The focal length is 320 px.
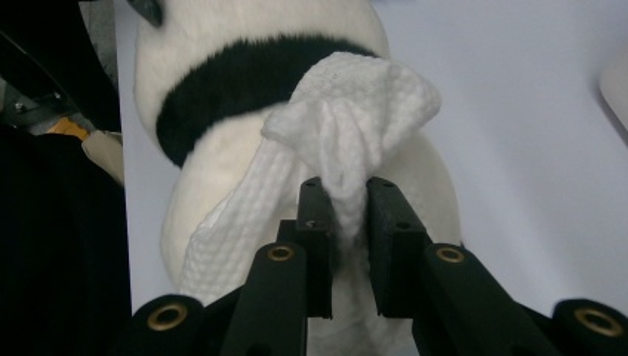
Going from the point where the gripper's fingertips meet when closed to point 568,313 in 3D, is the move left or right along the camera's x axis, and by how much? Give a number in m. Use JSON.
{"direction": "right", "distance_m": 0.034}

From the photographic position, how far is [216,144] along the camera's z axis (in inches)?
5.18

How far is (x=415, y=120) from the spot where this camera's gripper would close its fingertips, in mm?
38

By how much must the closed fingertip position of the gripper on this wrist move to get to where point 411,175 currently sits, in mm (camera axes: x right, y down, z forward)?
(28, -7, 9)

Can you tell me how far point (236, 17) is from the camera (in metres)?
0.141

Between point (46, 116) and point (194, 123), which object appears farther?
point (46, 116)

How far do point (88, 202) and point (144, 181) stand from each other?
106 millimetres

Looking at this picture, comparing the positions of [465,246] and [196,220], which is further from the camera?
[465,246]

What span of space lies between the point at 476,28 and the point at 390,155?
0.806 ft

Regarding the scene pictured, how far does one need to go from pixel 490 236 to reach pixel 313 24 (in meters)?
0.172

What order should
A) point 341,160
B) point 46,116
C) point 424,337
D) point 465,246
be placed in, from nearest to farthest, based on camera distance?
point 424,337 < point 341,160 < point 465,246 < point 46,116

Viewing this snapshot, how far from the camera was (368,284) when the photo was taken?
0.093m

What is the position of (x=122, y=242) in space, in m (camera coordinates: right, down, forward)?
(-0.186, 0.063, 0.311)

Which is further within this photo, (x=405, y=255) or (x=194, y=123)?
(x=194, y=123)

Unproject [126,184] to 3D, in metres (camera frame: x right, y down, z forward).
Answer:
(-0.145, 0.005, 0.248)

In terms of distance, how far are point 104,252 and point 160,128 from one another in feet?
0.669

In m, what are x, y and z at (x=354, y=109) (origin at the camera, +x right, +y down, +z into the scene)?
(0.013, -0.022, 0.105)

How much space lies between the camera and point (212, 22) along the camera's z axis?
0.467 feet

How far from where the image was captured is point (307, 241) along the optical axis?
0.074 m

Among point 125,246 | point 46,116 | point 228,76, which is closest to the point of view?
point 228,76

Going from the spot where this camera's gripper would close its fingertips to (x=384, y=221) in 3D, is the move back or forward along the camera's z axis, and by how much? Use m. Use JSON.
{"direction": "back", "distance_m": 0.035}

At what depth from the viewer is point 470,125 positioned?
247mm

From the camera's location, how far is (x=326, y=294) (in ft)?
0.251

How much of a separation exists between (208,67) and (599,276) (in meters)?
0.250

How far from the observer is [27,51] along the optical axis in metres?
0.406

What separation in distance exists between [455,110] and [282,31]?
0.169 meters

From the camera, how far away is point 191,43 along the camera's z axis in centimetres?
14.4
